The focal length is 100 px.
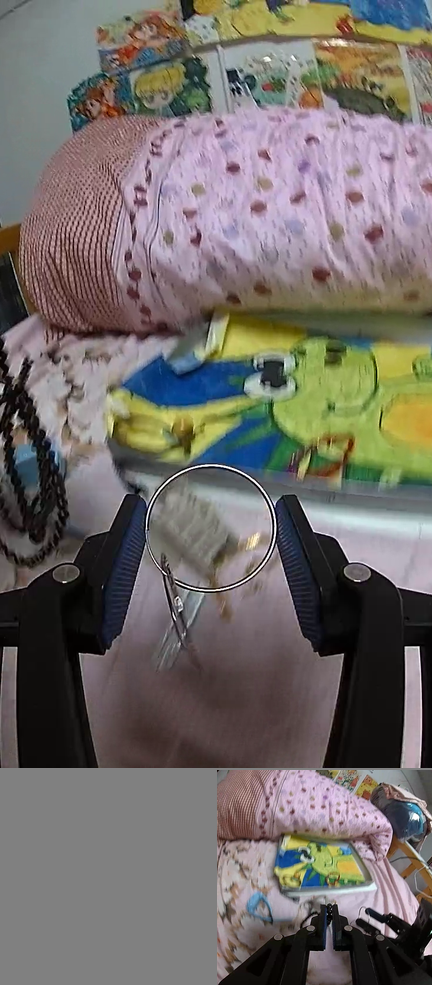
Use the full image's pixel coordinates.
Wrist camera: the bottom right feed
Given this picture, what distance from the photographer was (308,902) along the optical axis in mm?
275

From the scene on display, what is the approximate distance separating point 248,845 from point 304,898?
0.971ft

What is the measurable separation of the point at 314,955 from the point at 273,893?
0.182m

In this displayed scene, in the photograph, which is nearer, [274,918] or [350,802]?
[274,918]

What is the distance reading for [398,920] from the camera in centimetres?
16.4

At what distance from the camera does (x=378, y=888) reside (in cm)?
42.3

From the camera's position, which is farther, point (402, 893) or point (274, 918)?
point (402, 893)

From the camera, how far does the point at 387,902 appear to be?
376 millimetres

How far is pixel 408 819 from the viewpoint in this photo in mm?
395

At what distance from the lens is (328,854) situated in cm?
43.2

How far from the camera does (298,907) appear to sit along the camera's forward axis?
10.02 inches

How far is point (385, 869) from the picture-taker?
54.6 centimetres

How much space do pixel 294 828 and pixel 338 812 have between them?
174 millimetres

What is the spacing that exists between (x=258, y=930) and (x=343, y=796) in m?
0.558

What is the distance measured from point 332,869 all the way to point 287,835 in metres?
0.217

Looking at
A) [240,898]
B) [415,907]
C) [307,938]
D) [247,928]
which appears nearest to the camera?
[307,938]

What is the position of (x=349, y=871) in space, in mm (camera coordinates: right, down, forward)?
(105, -27, 423)

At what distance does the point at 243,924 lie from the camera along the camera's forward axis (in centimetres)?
16.6

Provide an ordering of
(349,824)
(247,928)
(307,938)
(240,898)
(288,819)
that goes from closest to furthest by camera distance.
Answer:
(307,938), (247,928), (240,898), (288,819), (349,824)

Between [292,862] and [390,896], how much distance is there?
1.441ft

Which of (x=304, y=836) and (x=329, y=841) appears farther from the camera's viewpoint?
(x=329, y=841)

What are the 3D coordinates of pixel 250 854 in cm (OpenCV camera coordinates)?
(-25.5, -8.0, 28.7)

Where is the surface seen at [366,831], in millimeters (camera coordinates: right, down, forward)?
(187, -211, 412)
